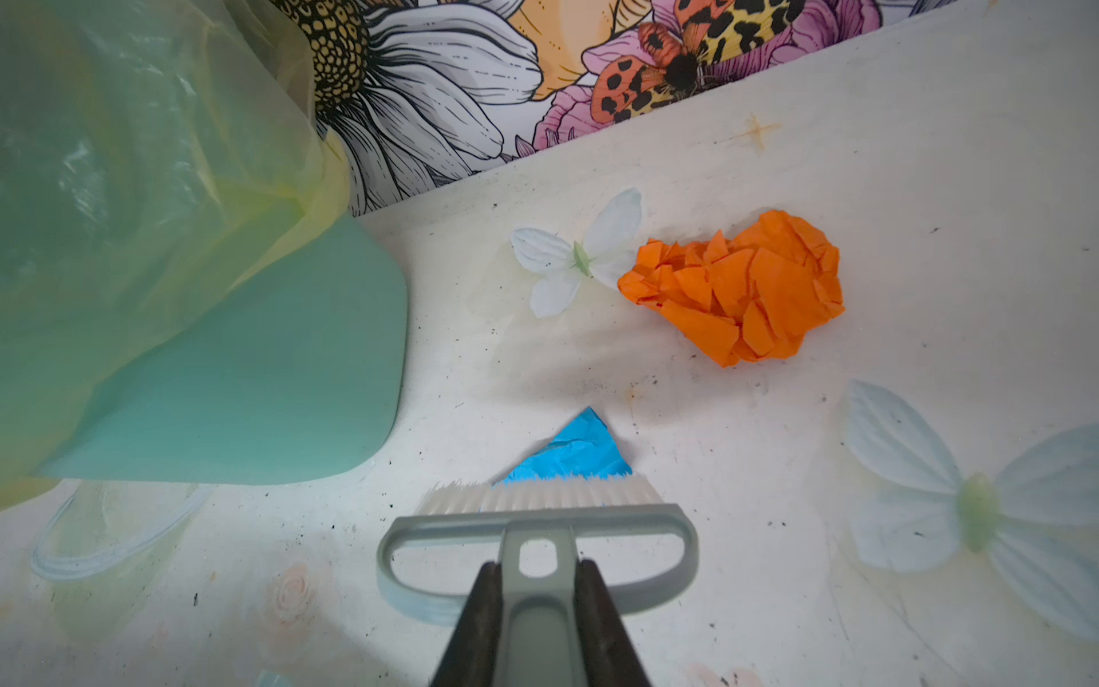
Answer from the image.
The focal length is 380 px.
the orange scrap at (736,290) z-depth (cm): 23
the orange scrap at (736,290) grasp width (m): 0.10
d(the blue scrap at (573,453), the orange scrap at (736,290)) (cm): 13
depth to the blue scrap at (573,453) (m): 0.23
